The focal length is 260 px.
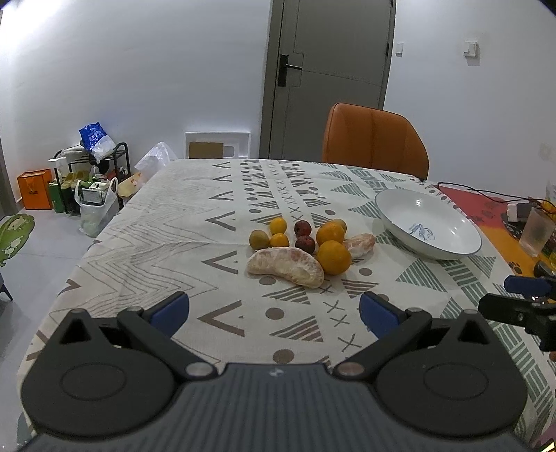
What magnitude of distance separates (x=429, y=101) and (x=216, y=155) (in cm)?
143.7

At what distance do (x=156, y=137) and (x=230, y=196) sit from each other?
155.5cm

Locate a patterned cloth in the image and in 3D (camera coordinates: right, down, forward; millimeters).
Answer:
(174,223), at (-147, -13, 354)

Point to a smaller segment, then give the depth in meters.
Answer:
(360, 244), 0.326 meters

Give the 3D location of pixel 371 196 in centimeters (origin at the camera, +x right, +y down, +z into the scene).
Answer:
(19.3, -7.1, 49.5)

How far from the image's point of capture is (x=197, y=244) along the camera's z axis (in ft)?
1.055

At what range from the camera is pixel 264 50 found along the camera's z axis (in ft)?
4.603

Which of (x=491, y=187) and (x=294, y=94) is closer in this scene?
(x=491, y=187)

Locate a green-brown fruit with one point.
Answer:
[259,239]

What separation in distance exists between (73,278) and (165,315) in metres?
0.237

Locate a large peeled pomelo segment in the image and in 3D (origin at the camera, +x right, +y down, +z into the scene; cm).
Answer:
(287, 266), at (1.3, 3.8, 28.9)

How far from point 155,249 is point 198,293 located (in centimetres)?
9.8

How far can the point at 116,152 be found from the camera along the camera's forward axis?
152.4 cm

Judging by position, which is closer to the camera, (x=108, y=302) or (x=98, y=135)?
(x=108, y=302)

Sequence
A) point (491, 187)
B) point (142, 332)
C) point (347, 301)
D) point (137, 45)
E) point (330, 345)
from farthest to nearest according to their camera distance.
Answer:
point (137, 45)
point (491, 187)
point (347, 301)
point (330, 345)
point (142, 332)

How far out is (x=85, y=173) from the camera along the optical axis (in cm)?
155.2

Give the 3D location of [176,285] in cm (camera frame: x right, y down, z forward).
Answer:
(-10.6, 5.7, 25.8)

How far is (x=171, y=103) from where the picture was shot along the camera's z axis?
1.526m

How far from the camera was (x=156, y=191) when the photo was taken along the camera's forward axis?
439 millimetres

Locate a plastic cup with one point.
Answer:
[537,233]

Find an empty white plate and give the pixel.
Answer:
[429,224]

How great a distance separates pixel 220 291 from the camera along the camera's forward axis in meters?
0.261

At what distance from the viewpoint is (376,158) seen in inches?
36.25
